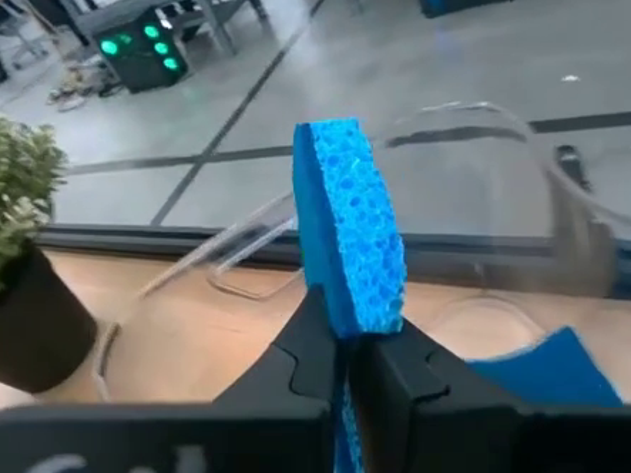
Q: Compared with the spot at [375, 193], is the spot at [79, 268] farther from the camera? Return JSON.
A: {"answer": true}
Q: Camera distance of the blue sponge at [351, 224]? (Unit: cm) Return JSON.
A: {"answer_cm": 8.7}
Q: The spot at [3, 245] vs the spot at [409, 372], which is nearer the lens? Return JSON.
A: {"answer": "spot at [409, 372]"}
Q: Compute the norm of the vector from the spot at [365, 167] to the blue sponge at [351, 224]. (Unit: cm) Return JSON.
A: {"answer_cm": 1.4}
